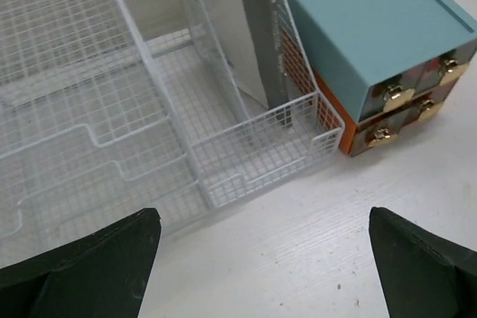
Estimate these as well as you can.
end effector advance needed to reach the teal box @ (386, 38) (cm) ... 28.2
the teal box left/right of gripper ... right
